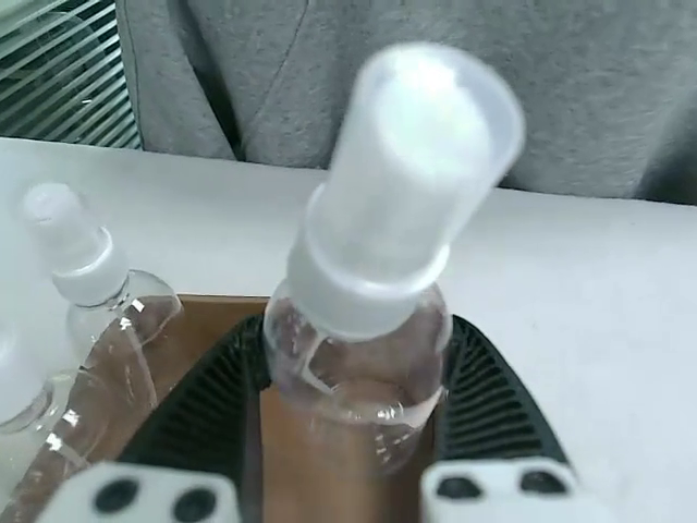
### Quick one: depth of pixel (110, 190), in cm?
39

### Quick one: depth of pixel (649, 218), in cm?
32

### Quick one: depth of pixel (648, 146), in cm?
31

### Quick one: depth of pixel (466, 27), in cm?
29

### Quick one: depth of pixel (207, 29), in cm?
34

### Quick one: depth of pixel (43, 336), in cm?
29

